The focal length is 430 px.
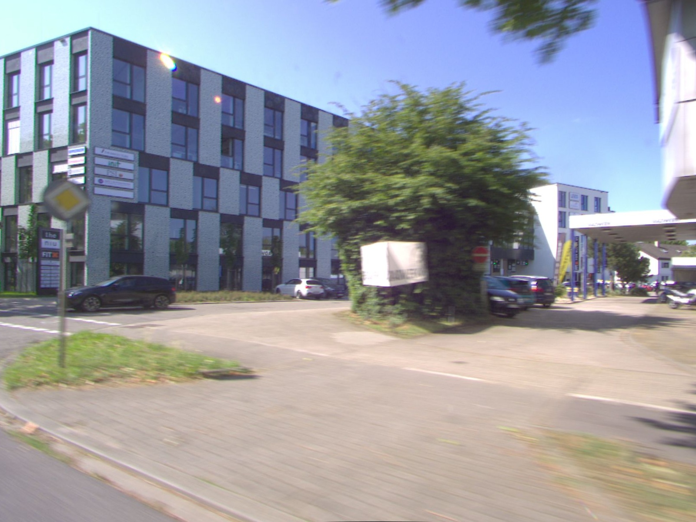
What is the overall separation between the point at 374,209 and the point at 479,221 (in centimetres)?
455

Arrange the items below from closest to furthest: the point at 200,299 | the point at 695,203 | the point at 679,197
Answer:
the point at 679,197, the point at 695,203, the point at 200,299

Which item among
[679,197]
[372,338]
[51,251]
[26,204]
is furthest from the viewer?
[26,204]

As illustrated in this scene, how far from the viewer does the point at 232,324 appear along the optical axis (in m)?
13.0

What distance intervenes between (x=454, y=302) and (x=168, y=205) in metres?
27.5

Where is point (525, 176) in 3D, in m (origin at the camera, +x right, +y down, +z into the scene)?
(6.30, -2.89, 14.84)

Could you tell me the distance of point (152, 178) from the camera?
112ft

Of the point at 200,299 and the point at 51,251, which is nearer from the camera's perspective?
the point at 200,299

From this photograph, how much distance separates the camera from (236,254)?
126 feet

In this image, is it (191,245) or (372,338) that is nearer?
(372,338)

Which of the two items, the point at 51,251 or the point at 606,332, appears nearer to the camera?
the point at 606,332

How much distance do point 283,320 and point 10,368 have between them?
8.57 metres

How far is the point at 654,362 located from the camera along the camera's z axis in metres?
7.59

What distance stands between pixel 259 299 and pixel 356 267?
12.9 m

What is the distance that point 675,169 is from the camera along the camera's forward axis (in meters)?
11.1

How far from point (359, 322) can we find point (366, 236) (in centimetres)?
296

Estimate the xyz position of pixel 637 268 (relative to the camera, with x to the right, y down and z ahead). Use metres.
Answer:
(30.03, 0.71, 42.34)

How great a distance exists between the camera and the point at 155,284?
1926cm

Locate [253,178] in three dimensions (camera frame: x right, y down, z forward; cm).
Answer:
(-849, -717, 3946)

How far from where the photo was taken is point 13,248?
36.4 metres

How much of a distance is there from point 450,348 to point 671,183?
888 centimetres

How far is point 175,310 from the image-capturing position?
18.9 m

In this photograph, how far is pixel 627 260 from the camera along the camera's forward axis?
134 ft
